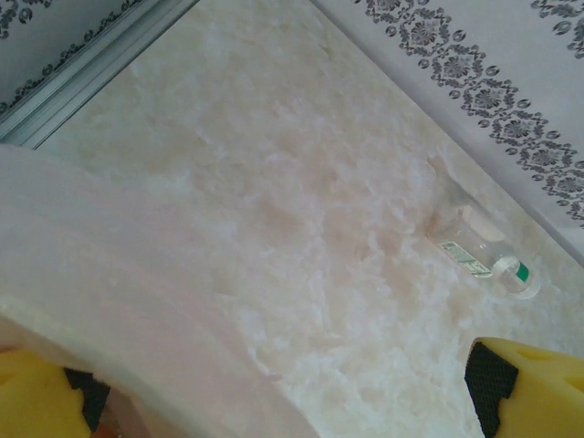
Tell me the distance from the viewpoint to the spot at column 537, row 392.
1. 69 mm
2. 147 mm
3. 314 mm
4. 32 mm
1. 69 mm
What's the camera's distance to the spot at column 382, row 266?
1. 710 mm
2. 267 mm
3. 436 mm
3. 436 mm
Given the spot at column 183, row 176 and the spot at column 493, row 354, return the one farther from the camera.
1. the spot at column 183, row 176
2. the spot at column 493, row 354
1. the spot at column 183, row 176
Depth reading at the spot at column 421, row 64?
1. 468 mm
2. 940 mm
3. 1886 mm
1. 468 mm
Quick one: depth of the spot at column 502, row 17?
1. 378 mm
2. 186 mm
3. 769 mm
1. 378 mm
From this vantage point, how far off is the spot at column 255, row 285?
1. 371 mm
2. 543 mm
1. 371 mm
